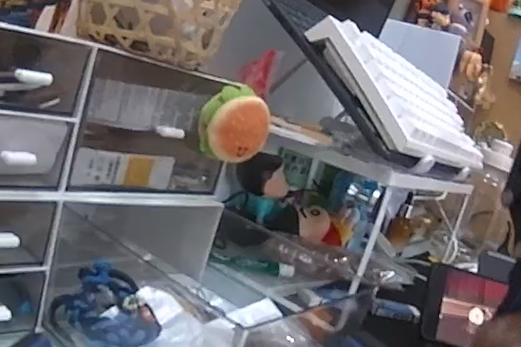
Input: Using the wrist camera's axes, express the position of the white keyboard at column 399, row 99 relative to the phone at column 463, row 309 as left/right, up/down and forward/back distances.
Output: left: 8.4 cm, up: 18.0 cm, back: 4.3 cm
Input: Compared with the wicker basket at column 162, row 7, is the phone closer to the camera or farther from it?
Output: farther
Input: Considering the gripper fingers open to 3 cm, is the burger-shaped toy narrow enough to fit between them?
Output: no
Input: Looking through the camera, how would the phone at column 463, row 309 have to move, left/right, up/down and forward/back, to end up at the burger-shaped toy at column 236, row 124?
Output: left: 22.1 cm, up: 14.6 cm, back: 9.6 cm
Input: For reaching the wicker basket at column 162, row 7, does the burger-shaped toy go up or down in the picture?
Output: up
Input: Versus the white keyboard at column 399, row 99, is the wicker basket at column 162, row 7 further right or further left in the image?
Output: left
